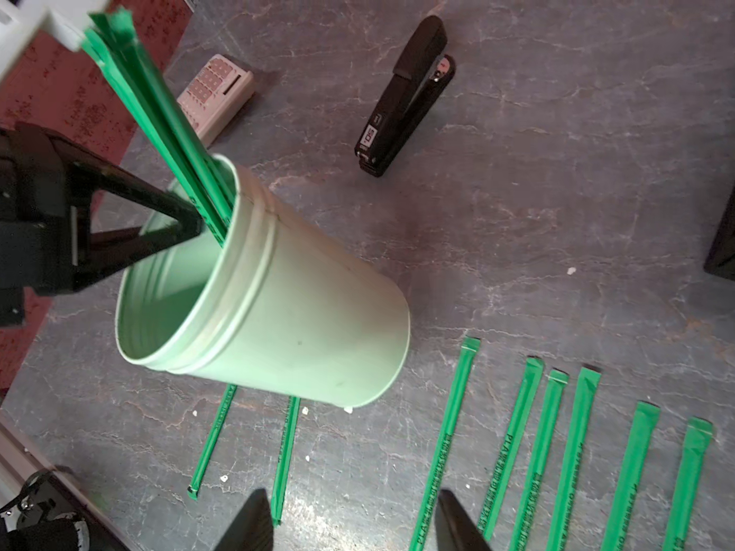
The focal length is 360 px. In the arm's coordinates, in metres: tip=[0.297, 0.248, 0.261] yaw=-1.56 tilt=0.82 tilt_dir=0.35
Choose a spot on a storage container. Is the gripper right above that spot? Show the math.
Storage container: at (293, 329)
Spot straight below the gripper: (449, 453)
Error right in the image: about -0.053 m
Error up in the image: about 0.065 m
Image right, in the arm's axes = (cos(yaw), sin(yaw)) = (cos(-1.56), sin(-1.56)) = (0.011, -1.000)
Image up, in the arm's axes = (-sin(yaw), cos(yaw)) = (1.000, 0.011)
Move = error right * image right + error up * image up = -0.053 * (0.011, -1.000) + 0.065 * (1.000, 0.011) = (0.064, 0.054) m
Goal = tip + move = (0.297, 0.248) + (0.064, 0.054) = (0.361, 0.302) m
Distance to move = sqrt(0.064^2 + 0.054^2) = 0.084 m
Lined up (within 0.02 m)? 0.084 >= 0.02, so no
